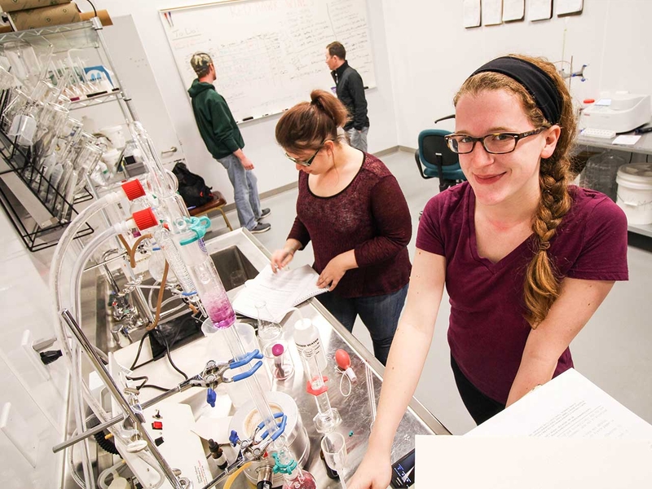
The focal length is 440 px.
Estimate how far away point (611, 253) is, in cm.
67.1
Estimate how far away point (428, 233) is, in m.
0.84
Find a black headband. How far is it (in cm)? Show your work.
Pixel: (530, 83)
Edge pixels: (495, 59), (561, 107)
Size in pixels = √((561 - 495)² + (107 - 59)²) = 82 px
Physical size ≈ 12.0 cm
Depth = focal length · physical size / size in pixels = 440 · 12.0 / 82 = 64.4 cm
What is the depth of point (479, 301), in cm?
80.3
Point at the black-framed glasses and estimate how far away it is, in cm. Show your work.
Pixel: (488, 142)
Edge pixels: (448, 145), (545, 128)
Size in pixels = √((545 - 448)² + (145 - 128)²) = 98 px
Physical size ≈ 14.6 cm
Depth = focal length · physical size / size in pixels = 440 · 14.6 / 98 = 65.6 cm
